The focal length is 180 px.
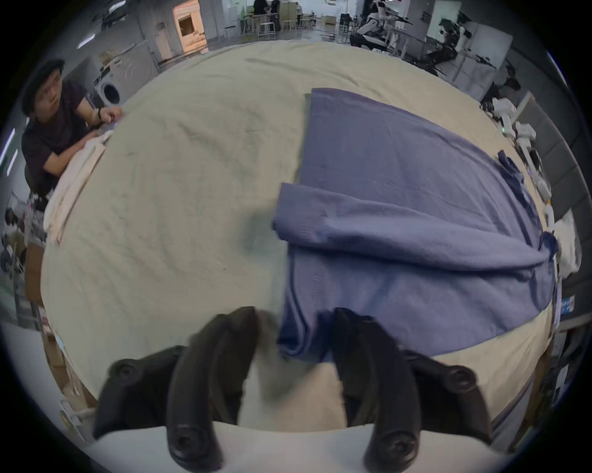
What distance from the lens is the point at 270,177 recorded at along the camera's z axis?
0.164m

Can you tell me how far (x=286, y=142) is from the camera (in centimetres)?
18.0

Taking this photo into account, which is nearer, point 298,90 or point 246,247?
point 246,247

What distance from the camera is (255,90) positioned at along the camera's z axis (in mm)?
229

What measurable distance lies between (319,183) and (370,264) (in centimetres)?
9.5

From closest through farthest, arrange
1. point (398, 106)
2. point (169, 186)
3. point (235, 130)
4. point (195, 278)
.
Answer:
1. point (195, 278)
2. point (169, 186)
3. point (235, 130)
4. point (398, 106)

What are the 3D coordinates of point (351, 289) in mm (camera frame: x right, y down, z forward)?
(50, 47, 148)

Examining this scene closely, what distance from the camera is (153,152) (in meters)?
0.187

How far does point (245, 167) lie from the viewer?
0.168 metres

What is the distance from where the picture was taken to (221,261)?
140 mm

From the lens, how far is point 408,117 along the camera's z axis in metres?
0.214

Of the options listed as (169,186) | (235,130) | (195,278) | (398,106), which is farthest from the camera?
(398,106)

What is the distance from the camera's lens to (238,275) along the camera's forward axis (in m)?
0.137

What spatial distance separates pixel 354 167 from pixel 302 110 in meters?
0.117

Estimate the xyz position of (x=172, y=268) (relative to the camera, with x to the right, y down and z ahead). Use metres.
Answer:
(-0.116, 0.029, 0.136)

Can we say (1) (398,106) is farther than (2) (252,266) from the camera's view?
Yes

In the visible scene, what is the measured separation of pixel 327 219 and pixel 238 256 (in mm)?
84

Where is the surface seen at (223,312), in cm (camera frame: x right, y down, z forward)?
(-6.0, 6.2, 12.7)

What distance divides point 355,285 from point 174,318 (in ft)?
0.558

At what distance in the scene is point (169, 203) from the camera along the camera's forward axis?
0.157m

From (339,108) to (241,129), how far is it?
14.7 centimetres

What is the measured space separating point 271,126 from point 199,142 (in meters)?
0.096

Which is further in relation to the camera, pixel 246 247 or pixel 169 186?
pixel 169 186
